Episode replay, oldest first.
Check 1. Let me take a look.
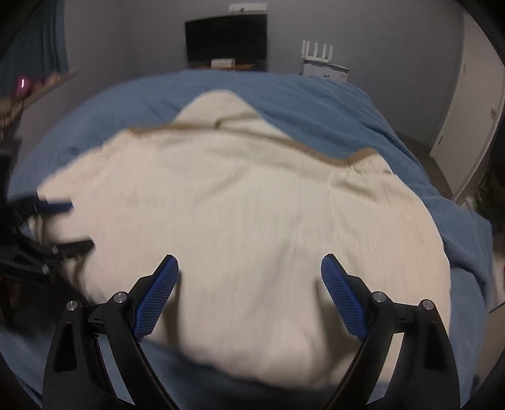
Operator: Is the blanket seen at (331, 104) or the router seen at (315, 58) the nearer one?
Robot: The blanket.
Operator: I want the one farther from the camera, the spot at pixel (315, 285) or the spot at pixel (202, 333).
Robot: The spot at pixel (315, 285).
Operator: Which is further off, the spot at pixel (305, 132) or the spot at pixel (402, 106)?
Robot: The spot at pixel (402, 106).
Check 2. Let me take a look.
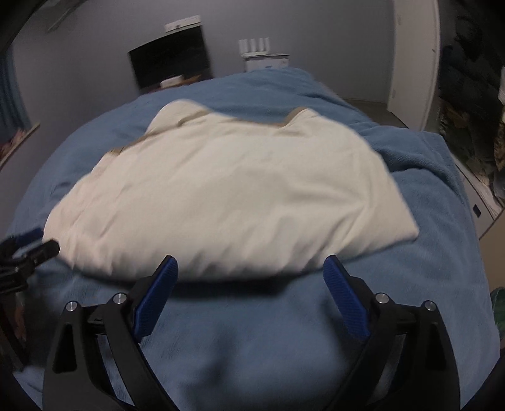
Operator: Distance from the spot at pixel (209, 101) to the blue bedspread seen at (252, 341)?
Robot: 25.4 in.
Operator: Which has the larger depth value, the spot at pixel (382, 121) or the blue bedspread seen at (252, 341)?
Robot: The spot at pixel (382, 121).
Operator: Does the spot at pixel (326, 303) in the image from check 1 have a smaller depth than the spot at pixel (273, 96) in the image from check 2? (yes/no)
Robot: Yes.
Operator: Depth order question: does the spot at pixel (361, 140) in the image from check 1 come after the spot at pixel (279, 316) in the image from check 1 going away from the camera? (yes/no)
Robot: Yes.
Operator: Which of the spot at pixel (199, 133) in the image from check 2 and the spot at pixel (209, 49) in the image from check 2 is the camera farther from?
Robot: The spot at pixel (209, 49) in the image from check 2.
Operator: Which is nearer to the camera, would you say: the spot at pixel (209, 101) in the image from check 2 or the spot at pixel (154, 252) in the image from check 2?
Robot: The spot at pixel (154, 252) in the image from check 2.
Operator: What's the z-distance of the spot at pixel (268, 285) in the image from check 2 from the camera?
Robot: 7.7 in.
